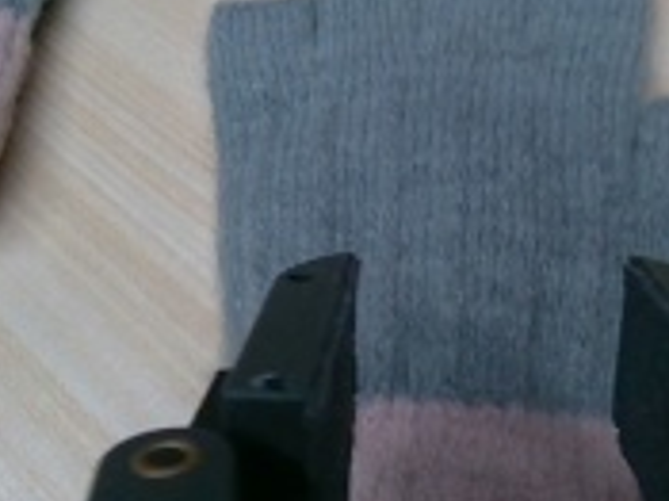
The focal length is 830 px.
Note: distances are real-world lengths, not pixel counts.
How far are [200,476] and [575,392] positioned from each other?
0.085 m

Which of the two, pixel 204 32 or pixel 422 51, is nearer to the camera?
pixel 422 51

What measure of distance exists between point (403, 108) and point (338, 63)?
0.72 inches

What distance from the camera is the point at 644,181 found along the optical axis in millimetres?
140

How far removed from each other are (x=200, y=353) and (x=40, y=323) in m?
0.033

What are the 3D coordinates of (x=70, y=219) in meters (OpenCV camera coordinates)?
(-0.053, -0.006, 0.174)

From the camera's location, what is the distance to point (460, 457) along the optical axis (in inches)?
5.34

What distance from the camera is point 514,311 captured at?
135 millimetres

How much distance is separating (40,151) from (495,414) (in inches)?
4.43

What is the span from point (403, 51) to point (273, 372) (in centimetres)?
10.3

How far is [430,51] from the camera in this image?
16.1 centimetres

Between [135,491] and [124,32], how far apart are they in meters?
0.152

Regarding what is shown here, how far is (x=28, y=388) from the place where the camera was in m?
0.158

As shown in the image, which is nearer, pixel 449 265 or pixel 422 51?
pixel 449 265

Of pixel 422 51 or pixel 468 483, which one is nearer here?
pixel 468 483

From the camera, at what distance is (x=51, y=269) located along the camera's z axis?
0.169 metres

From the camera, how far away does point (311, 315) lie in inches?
3.31

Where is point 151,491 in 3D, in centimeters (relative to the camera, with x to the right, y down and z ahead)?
(-1.4, 1.9, 6.5)

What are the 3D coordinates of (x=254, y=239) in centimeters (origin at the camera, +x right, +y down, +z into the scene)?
(-1.4, -0.2, 15.7)

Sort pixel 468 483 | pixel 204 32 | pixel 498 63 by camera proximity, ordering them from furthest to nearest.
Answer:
pixel 204 32 > pixel 498 63 > pixel 468 483

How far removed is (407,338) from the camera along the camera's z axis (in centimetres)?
13.7

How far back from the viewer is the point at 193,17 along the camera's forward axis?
0.195 m

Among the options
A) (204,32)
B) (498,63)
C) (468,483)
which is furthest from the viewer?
(204,32)
